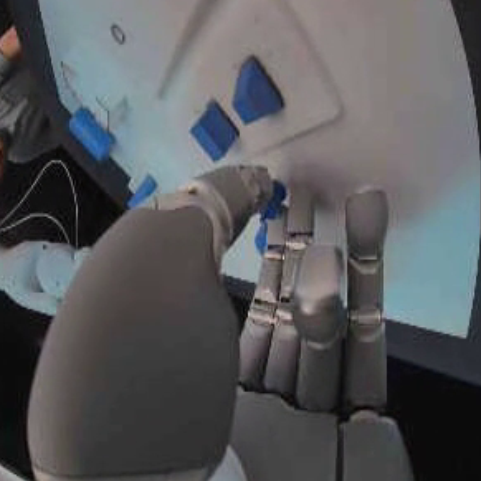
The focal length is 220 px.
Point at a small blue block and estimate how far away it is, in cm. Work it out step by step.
Position in the image: (257, 95)
Edge pixels: (239, 74), (267, 115)
Size in the image = √((267 - 239)² + (115 - 74)²) = 50 px
Actual size ≈ 1.8 cm
Depth = focal length · actual size / size in the image = 220 · 1.8 / 50 = 7.9 cm
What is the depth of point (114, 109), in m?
0.176
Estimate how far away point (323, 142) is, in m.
0.098
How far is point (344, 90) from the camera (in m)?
0.073
